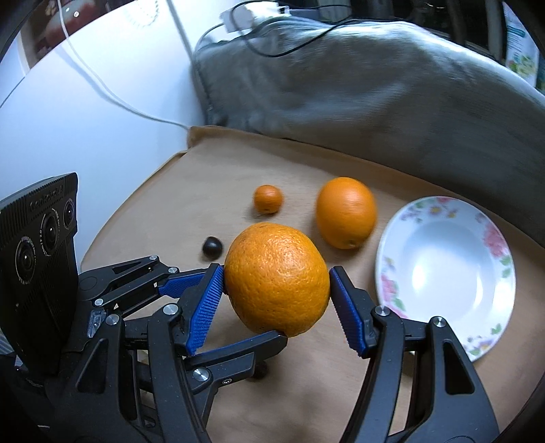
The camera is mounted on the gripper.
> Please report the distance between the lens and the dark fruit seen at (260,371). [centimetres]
15.1 centimetres
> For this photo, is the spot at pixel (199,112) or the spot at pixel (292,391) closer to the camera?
the spot at pixel (292,391)
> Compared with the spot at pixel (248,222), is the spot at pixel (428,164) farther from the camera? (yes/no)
no
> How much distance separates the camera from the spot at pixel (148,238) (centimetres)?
29.3 centimetres
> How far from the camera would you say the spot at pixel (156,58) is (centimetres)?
26.6 centimetres
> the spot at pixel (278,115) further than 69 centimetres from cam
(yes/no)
no
